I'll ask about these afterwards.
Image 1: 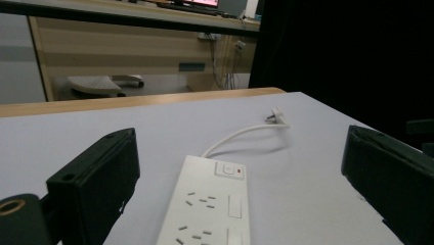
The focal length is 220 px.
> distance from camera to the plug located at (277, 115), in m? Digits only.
0.470
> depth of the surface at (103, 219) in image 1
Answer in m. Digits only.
0.067
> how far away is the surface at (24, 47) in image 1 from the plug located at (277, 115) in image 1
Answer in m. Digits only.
1.276
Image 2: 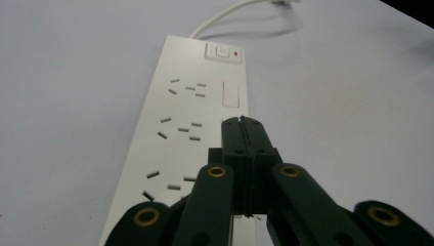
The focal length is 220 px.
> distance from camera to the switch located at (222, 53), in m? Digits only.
0.231
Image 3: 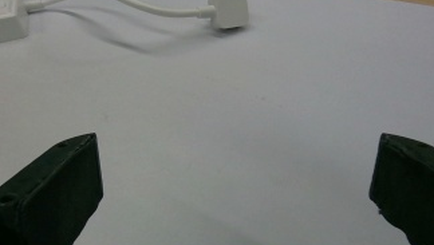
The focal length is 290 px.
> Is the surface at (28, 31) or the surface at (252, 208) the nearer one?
surface at (252, 208)
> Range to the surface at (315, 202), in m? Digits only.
0.159
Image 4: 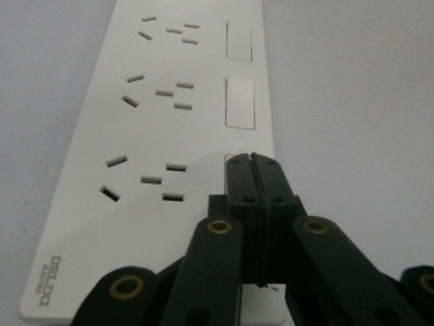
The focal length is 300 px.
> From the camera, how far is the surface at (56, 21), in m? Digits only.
0.184
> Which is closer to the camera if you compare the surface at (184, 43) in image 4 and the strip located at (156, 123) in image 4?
strip located at (156, 123) in image 4
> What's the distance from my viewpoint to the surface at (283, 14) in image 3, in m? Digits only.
0.323
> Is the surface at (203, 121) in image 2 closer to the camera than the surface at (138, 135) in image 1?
yep
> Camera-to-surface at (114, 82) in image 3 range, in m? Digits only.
0.240
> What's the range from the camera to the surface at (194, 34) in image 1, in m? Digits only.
1.490
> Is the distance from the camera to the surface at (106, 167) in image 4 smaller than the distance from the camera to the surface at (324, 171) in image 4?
yep
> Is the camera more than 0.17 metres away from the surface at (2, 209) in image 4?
nope
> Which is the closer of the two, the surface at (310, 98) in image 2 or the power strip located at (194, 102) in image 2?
power strip located at (194, 102) in image 2
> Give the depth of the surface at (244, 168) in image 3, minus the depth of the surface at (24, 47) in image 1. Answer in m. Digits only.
-0.899
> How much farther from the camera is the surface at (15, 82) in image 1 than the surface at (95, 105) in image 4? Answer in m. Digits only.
0.992
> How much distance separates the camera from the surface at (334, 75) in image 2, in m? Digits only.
0.283
